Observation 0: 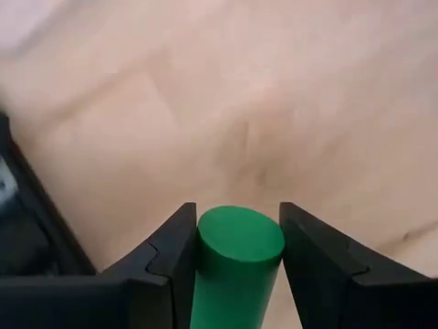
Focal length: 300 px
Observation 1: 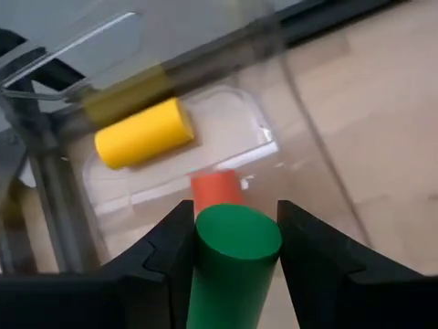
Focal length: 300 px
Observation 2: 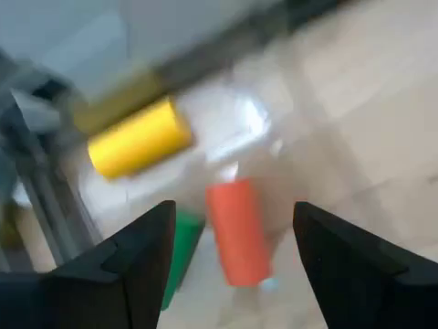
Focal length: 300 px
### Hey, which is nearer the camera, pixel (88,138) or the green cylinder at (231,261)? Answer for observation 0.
The green cylinder at (231,261).

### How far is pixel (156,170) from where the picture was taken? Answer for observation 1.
About 209 mm.

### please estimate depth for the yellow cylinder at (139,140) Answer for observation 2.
About 172 mm.

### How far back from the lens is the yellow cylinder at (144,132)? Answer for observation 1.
About 182 mm.

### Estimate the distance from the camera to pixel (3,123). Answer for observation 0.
About 212 mm.

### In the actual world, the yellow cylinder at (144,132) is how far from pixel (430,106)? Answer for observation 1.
About 176 mm.

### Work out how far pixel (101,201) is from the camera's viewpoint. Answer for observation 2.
About 206 mm.

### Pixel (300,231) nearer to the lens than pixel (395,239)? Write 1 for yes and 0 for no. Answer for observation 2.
1

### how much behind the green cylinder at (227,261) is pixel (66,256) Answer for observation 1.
About 125 mm.

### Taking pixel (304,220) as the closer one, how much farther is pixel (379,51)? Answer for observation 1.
About 101 mm.

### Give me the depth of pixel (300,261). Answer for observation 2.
About 189 mm.

